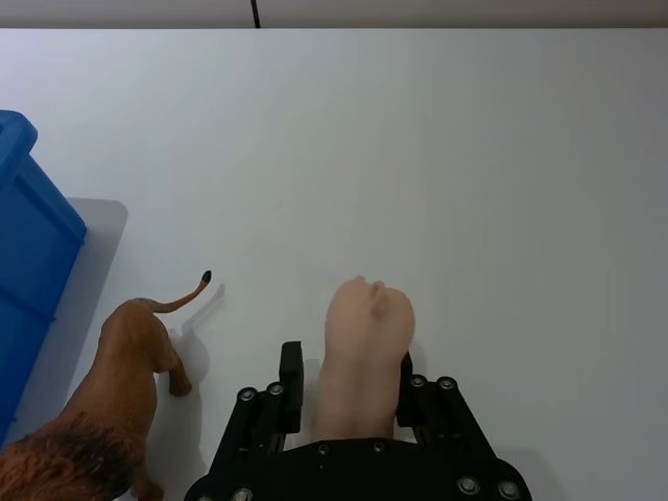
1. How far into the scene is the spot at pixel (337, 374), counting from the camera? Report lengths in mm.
Relative to the camera, the spot at pixel (337, 374) sits at a depth of 144 mm.
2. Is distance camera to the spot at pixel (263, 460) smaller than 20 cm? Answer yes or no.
Yes
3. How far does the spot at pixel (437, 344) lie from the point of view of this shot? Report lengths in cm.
From the lens, the spot at pixel (437, 344) is about 19.5 cm away.
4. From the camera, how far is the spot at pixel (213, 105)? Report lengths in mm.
In this image, the depth of the spot at pixel (213, 105) is roughly 299 mm.
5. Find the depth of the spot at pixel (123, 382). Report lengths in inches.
Along the camera's viewing axis, the spot at pixel (123, 382) is 5.5 in out.
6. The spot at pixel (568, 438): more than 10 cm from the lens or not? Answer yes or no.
Yes
